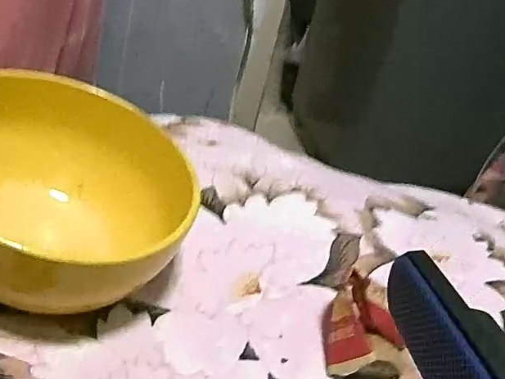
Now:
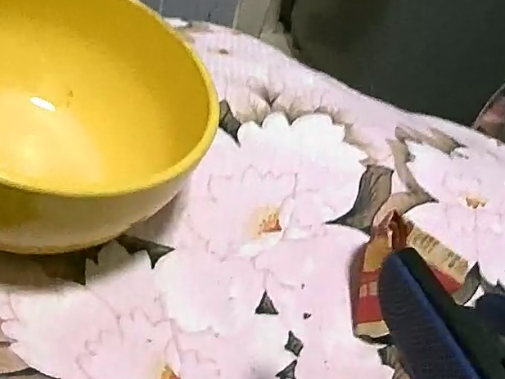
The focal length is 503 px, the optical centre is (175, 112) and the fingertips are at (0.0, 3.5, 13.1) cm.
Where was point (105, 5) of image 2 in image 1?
[104, 110]
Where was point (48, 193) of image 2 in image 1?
[65, 262]
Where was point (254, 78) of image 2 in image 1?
[238, 165]
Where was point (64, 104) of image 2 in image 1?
[75, 194]
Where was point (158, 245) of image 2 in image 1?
[157, 307]
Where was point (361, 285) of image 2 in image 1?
[331, 333]
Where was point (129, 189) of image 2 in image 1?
[131, 258]
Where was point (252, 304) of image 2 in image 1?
[236, 352]
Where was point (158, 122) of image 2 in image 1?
[152, 205]
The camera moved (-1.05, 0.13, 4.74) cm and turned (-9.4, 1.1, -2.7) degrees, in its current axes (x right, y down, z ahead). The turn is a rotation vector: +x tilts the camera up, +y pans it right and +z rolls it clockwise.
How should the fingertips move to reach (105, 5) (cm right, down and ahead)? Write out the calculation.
Same point in image 1: (104, 110)
Lens distortion: too large to triangulate
Depth by eye ~ 23.6 cm
Right of the camera ~ -3.4 cm
Down from the camera ~ -5.2 cm
From the fingertips = (right, down, depth) - fingertips = (-3.4, -5.2, 23.6) - (0.0, 3.5, 13.1) = (-3.4, -8.7, 10.5) cm
If I closed now, would that point be between the fingertips? no
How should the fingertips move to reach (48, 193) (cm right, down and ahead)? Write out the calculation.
Same point in image 1: (65, 262)
Lens distortion: too large to triangulate
Depth by eye ~ 13.0 cm
Right of the camera ~ -3.4 cm
Down from the camera ~ 2.2 cm
From the fingertips = (right, down, depth) - fingertips = (-3.4, 2.2, 13.0) - (0.0, 3.5, 13.1) = (-3.4, -1.3, -0.1) cm
If I closed now, would that point be between the fingertips? maybe
